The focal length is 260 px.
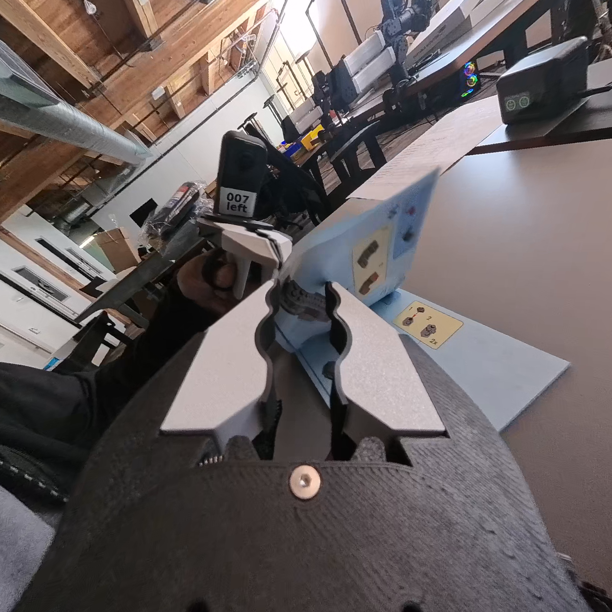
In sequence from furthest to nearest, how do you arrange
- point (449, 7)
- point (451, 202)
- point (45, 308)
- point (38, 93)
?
point (45, 308) > point (38, 93) > point (449, 7) > point (451, 202)

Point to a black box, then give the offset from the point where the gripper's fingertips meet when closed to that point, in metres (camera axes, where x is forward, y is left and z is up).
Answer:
[543, 76], offset (0.134, -0.267, 0.242)

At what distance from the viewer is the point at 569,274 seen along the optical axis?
0.174 meters

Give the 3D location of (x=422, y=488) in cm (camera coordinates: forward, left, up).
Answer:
(5.0, -2.3, -3.6)

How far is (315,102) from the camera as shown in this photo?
4.858 feet

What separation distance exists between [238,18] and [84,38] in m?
2.439

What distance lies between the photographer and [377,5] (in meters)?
3.389

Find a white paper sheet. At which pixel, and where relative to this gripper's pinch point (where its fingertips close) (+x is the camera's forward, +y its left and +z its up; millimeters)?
[440,139], offset (312, -245, 287)

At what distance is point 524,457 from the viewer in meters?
0.127

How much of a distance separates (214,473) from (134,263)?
2.742 meters

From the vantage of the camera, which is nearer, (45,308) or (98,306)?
(98,306)

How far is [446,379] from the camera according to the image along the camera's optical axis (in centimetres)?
7.9

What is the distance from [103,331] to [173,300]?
200.0 cm

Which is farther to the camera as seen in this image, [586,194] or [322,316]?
[586,194]

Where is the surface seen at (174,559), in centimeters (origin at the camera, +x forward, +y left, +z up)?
(4.1, 2.1, -4.0)

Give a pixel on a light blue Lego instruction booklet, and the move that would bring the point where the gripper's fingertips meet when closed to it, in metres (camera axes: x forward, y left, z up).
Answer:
(480, 374), offset (0.010, -0.112, -0.058)

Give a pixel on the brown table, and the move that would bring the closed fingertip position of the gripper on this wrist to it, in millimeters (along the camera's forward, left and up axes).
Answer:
(516, 251), offset (57, -174, 29)

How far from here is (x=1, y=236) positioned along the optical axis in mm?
4429

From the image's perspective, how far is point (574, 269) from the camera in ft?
0.571

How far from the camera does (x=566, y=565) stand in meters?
0.095

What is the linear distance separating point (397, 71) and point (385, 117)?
0.513ft
